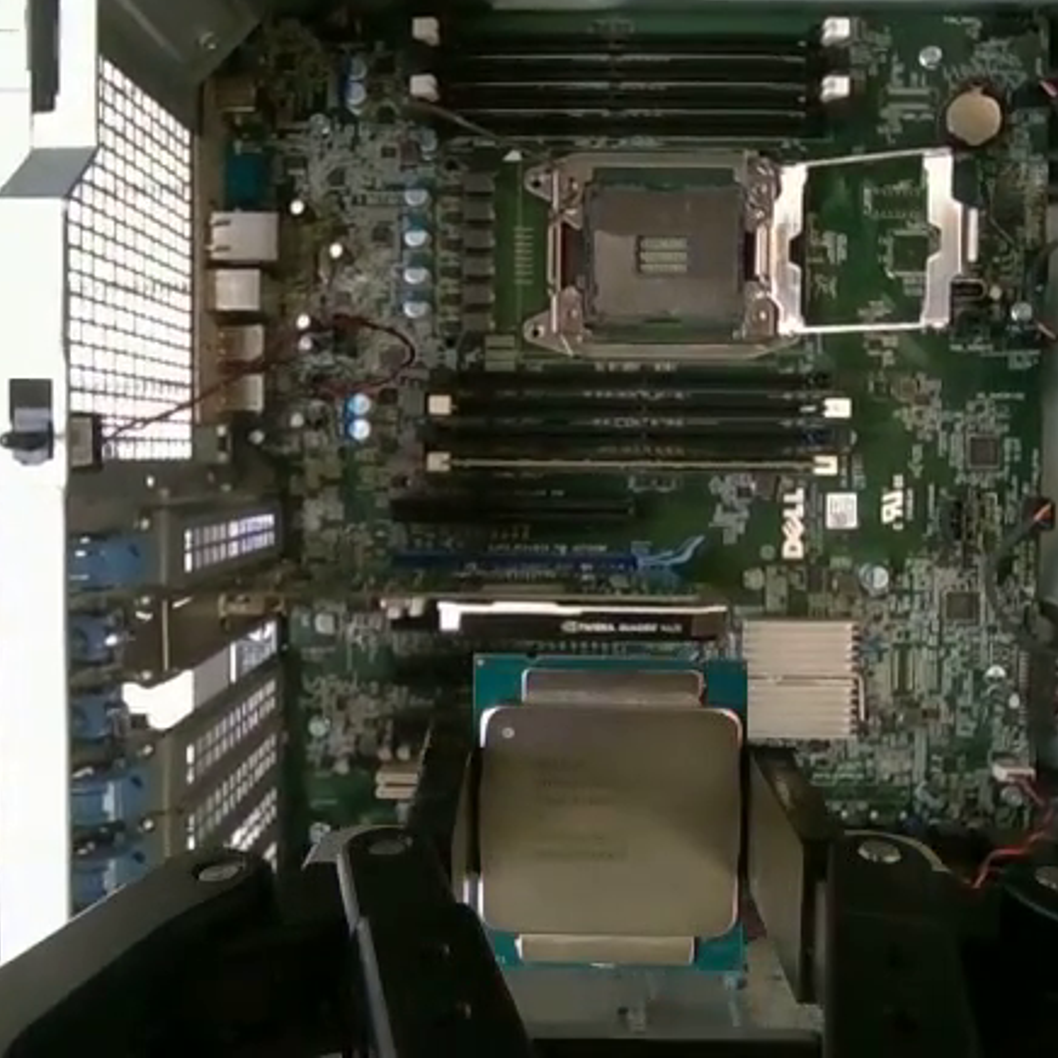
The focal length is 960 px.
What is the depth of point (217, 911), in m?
0.095
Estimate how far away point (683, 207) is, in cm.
35.7
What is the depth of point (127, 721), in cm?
25.7
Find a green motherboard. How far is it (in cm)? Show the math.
Pixel: (675, 365)
Edges: (261, 429), (1038, 415)
Size in pixels = √((1038 - 261)² + (429 - 415)²) = 777 px
Physical size ≈ 29.4 cm
Depth = focal length · physical size / size in pixels = 960 · 29.4 / 777 = 36.3 cm
